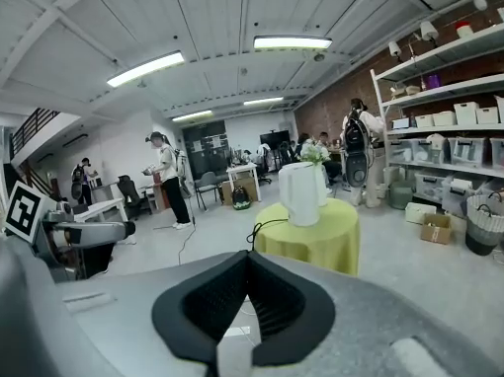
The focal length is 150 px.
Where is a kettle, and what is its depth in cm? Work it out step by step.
Pixel: (297, 182)
Edge pixels: (279, 195), (317, 193)
Size in pixels = √((317 − 279)² + (195 − 193)²) = 38 px
Physical size ≈ 15.2 cm
Distance from the camera = focal length × physical size ÷ size in pixels = 150 × 15.2 ÷ 38 = 60.0 cm
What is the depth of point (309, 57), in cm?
230.9
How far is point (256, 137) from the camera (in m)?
4.834
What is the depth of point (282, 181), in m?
0.568
